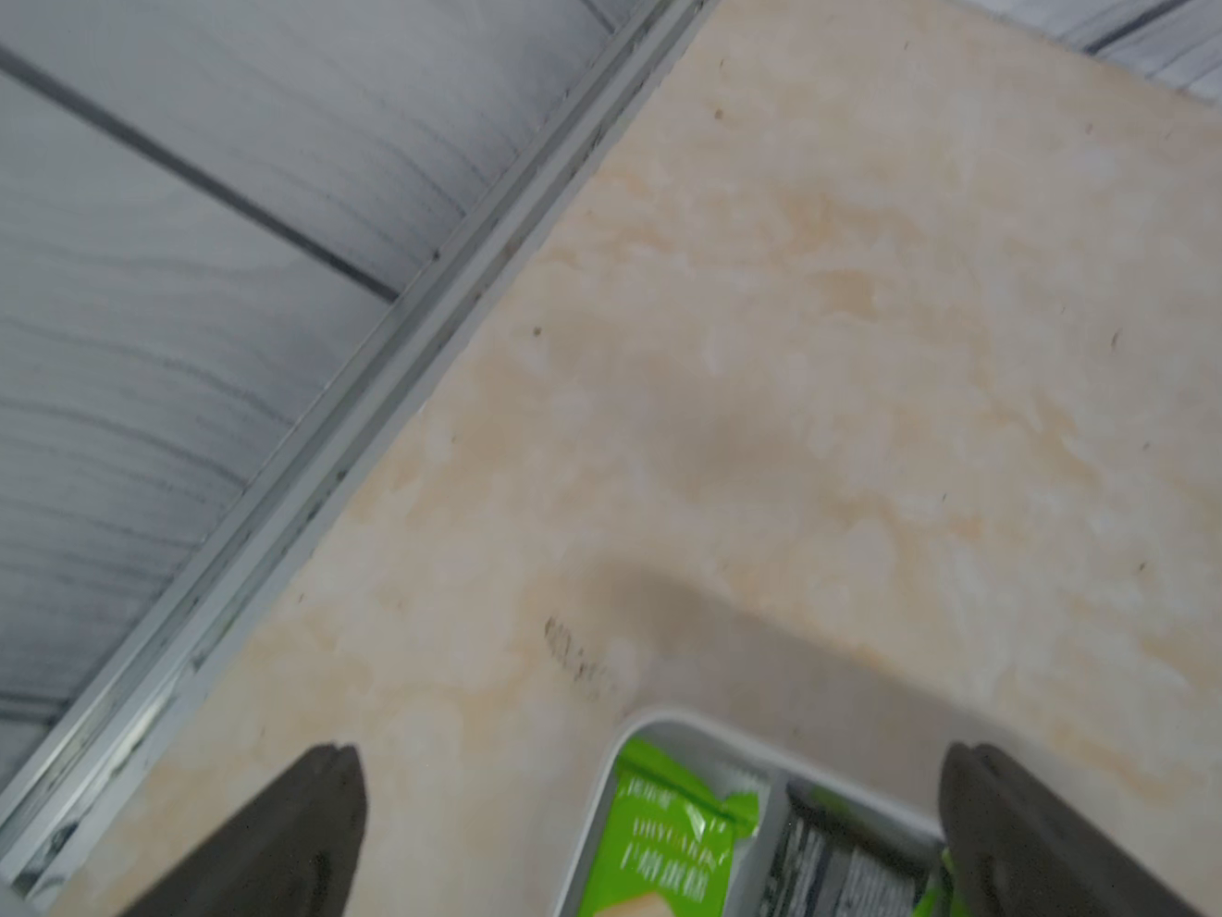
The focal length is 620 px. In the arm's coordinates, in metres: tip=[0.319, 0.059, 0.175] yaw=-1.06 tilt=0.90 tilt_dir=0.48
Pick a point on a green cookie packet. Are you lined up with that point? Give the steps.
Green cookie packet: at (657, 880)
Where the gripper would land if lowered vertically: (611, 725)
Offset right in the image: about 0.015 m
Offset up in the image: about -0.043 m
Image right, in the arm's axes = (cos(yaw), sin(yaw)) = (cos(-1.06), sin(-1.06)) = (0.489, -0.872)
Image up, in the arm's axes = (-sin(yaw), cos(yaw)) = (0.872, 0.489)
Move = offset right * image right + offset up * image up = 0.015 * (0.489, -0.872) + (-0.043) * (0.872, 0.489) = (-0.030, -0.034) m
New position = tip + move = (0.319, 0.059) + (-0.030, -0.034) = (0.289, 0.025) m
Length of the move = sqrt((-0.030)^2 + (-0.034)^2) = 0.045 m
Lined up (within 0.02 m)? 0.045 >= 0.02, so no
